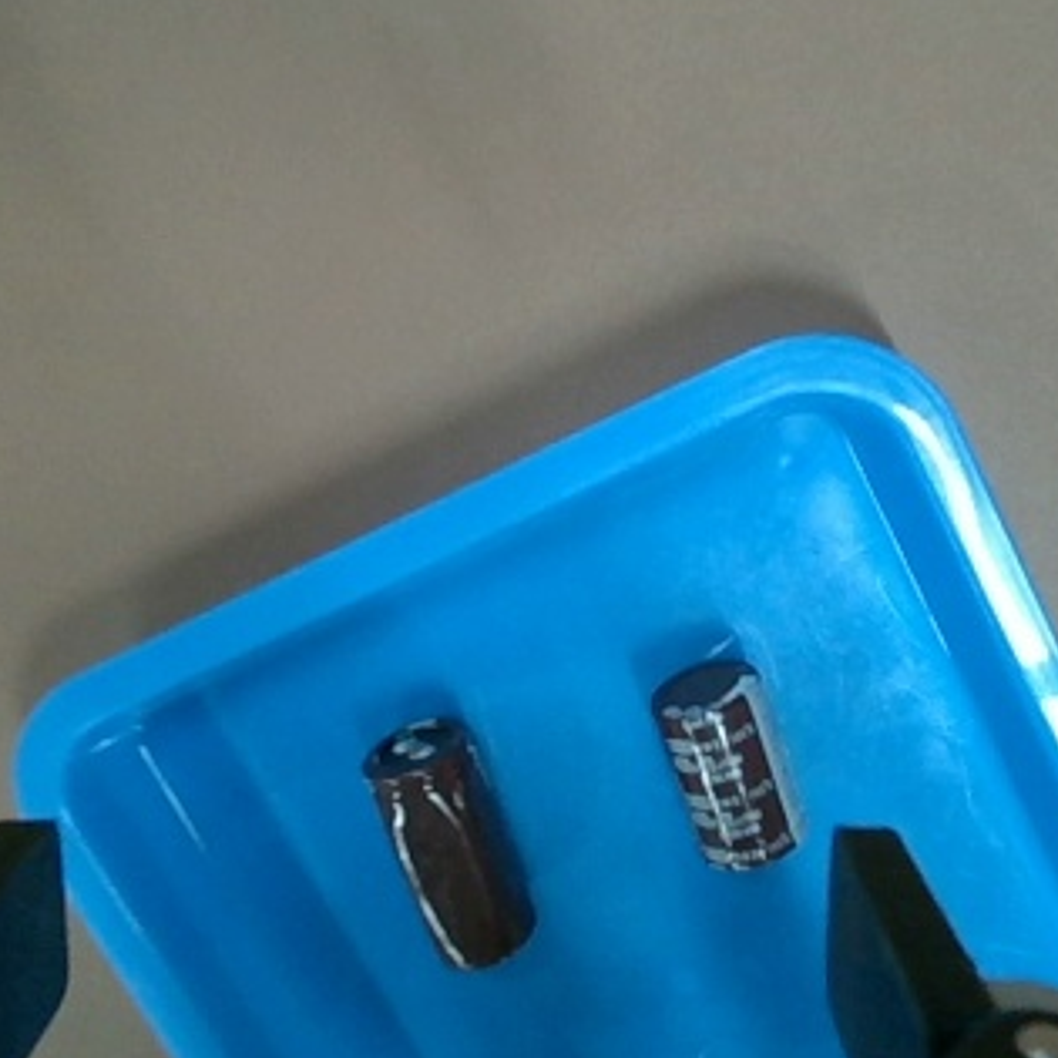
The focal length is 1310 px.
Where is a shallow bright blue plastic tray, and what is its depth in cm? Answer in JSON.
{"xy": [790, 505], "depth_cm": 34.2}
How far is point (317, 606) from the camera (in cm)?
32.5
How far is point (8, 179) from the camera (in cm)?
33.9
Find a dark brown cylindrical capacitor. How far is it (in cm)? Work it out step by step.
Pixel: (424, 774)
Endpoints: (406, 726), (495, 962)
Apparent span = sqrt((495 - 406)^2 + (962 - 726)^2) = 252 px
Real span ≈ 6.7 cm
Depth = focal length * real span / apparent span = 1310 * 6.7 / 252 = 34.8 cm
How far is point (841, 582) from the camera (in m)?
0.346
